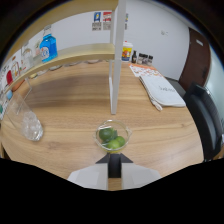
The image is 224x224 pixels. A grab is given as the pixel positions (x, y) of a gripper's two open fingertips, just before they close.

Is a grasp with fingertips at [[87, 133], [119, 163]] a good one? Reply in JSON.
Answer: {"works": true}

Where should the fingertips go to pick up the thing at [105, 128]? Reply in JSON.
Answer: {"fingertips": [[91, 136], [132, 142]]}

